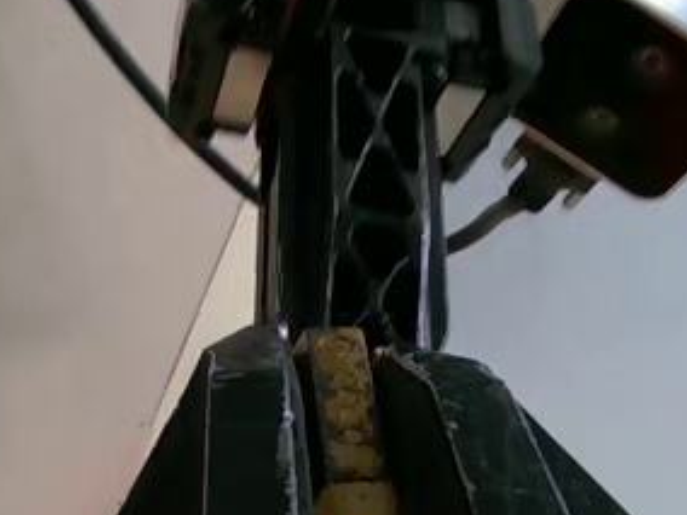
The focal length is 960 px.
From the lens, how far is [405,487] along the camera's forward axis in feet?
0.294

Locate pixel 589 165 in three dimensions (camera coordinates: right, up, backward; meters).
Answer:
(0.052, 0.019, -0.211)

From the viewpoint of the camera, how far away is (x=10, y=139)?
28.6 centimetres

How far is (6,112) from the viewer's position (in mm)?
283

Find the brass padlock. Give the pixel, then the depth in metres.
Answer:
(344, 436), 0.095 metres

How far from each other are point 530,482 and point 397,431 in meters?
0.021

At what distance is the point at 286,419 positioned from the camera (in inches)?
3.21

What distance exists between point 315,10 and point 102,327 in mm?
229

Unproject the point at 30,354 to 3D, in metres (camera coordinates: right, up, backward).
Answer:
(-0.099, -0.031, -0.298)

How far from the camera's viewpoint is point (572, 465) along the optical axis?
81 mm

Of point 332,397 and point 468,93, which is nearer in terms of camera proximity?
point 332,397

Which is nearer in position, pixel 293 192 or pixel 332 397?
pixel 332 397

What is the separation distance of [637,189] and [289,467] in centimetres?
15.1

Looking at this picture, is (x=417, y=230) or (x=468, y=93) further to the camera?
(x=468, y=93)

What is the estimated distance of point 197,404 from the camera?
0.276 feet

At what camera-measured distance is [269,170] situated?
15.2cm

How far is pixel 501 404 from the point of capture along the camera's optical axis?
0.087 metres

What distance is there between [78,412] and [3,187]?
92 mm
